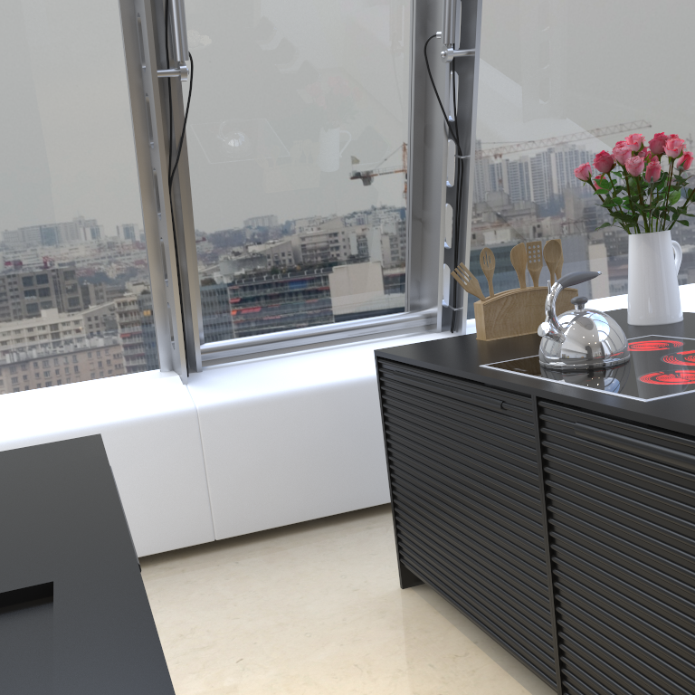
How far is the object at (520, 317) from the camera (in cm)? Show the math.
Edge pixels: (473, 311), (578, 294)
Actual size ≈ 35.5 cm
Size in the image = √((578 − 473)² + (311 − 294)²) = 106 px
Focal length ≈ 800 px
Distance from the camera = focal length × actual size ÷ size in the image = 800 × 35.5 ÷ 106 = 267.9 cm
